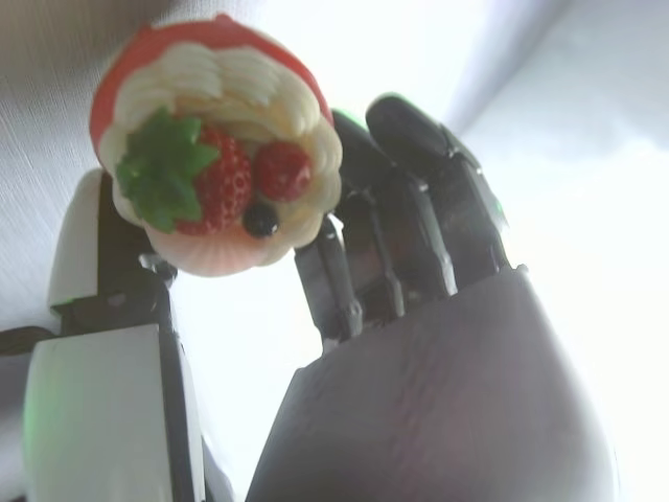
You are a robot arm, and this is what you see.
Taking depth into account, what's the distance between point (232,468) and point (619,142)?
0.285 m
Distance between point (602,142) and point (547,64) please
0.065 m
What depth does the camera see point (527,77) at?
0.240 m
How far would I have to move to get from point (490,172) to point (633,42) in a straight line?
0.113 m
Guess how far point (490,172) is from the lens.
0.278 m
How far is point (633,42) from me, looking through this camera?
0.187 m
Point (547,64): less than 0.1 m from camera? (Y/N)
N
Can you tell if point (232,468) is more than 0.26 m away from the camera? (Y/N)
N
